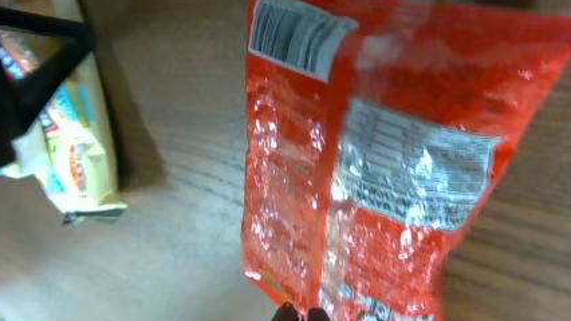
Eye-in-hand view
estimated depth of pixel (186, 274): 0.294 m.
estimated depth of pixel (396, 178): 0.118 m.
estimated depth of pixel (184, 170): 0.255 m.
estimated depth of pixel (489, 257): 0.150 m.
